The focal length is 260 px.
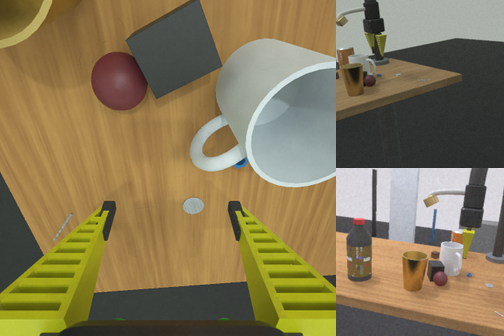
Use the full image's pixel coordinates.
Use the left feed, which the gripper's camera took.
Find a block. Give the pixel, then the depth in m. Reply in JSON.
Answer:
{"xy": [175, 48], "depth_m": 0.160}

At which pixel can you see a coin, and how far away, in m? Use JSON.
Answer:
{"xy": [193, 205], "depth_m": 0.293}

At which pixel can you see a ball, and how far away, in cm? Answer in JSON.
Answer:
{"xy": [118, 81], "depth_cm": 17.8}

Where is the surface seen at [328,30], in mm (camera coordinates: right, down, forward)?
(127, -109, 201)

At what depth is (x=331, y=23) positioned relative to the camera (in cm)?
19.8

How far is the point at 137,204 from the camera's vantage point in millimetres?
293

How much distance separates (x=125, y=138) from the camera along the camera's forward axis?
9.77 inches

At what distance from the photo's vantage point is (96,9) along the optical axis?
0.629 ft

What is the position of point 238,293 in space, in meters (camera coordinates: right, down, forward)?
(0.477, 0.852, 1.707)

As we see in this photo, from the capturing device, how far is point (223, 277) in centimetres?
37.2

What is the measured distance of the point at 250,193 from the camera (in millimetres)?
287

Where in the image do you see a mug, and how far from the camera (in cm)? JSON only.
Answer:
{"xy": [296, 117], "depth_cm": 21.4}

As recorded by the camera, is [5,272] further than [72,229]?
Yes

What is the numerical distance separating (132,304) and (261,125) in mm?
1831

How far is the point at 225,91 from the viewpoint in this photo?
191 millimetres

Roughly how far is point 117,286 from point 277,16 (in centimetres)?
37.8

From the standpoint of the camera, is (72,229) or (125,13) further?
(72,229)

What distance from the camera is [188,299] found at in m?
1.730

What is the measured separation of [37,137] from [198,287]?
1.662 metres

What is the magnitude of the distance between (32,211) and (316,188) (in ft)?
1.066
